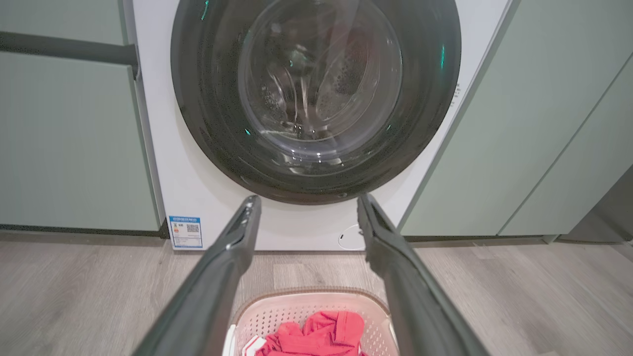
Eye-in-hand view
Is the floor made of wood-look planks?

Yes, it is.

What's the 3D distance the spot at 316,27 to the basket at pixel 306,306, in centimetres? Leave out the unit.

52.0

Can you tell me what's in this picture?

A two-fingered gripper reaches over a pink basket holding red cloth, in front of a white front-loading washing machine set between pale green cabinets.

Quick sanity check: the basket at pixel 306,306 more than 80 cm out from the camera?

No.

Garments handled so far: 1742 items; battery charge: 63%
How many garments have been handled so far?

So far, 1742 items have been handled.

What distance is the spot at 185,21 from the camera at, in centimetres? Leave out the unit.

34.0

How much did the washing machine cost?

I can't tell from the photo.

